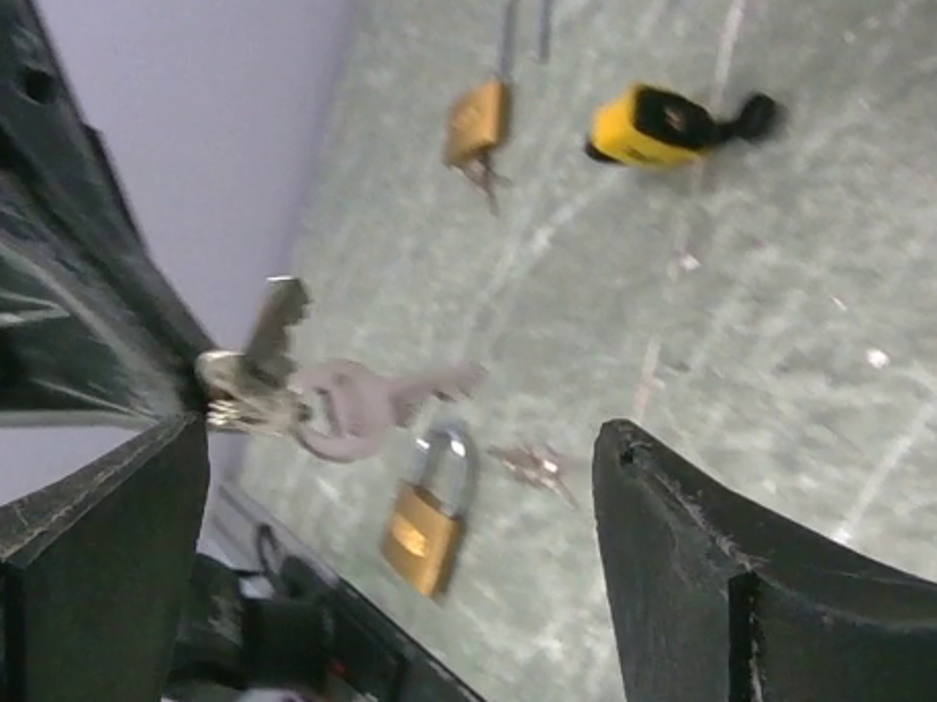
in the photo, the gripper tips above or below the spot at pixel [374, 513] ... Above.
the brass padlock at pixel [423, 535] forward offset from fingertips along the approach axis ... 17.4 centimetres.
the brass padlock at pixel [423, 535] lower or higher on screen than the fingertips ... Lower.
